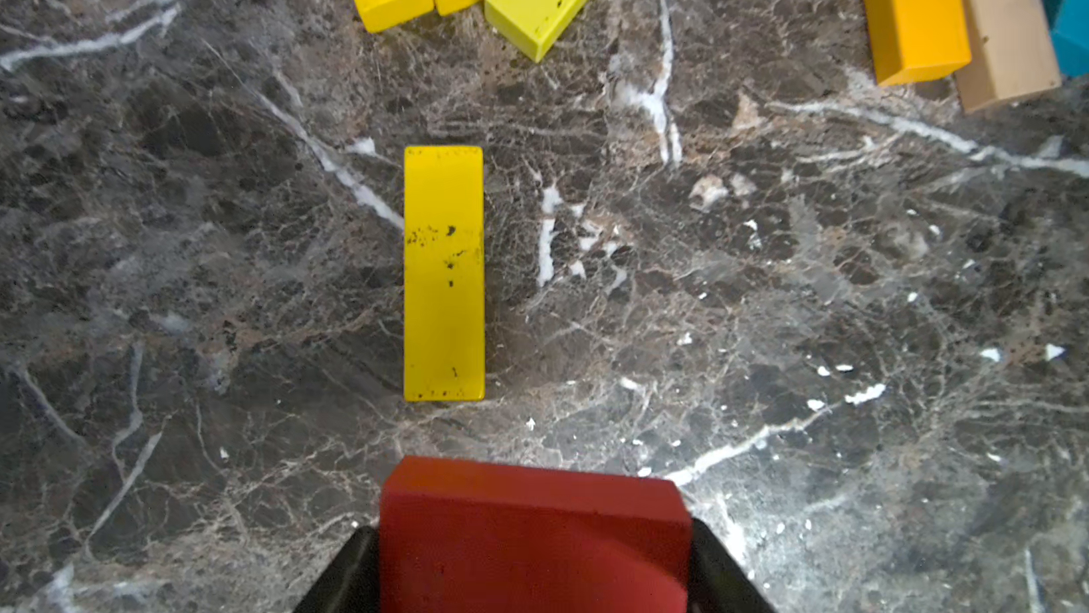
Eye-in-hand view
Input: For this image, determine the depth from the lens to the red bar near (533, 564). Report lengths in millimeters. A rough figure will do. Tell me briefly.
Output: It's about 87 millimeters away.
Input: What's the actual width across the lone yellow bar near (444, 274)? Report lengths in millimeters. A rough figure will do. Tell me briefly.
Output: My estimate is 30 millimeters.
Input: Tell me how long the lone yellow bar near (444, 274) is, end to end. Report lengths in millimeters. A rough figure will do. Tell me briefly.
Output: I'd say 90 millimeters.
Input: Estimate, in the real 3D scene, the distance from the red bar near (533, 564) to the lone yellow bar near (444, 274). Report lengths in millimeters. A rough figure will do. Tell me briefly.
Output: That's roughly 102 millimeters.
